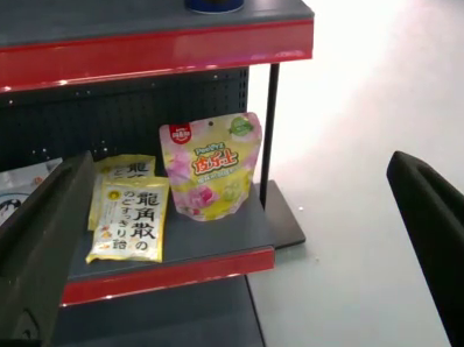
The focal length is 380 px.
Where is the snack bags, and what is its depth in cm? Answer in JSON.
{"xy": [211, 168], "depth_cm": 67.3}
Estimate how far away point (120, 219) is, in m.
0.716
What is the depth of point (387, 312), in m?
1.245
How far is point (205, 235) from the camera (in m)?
0.724
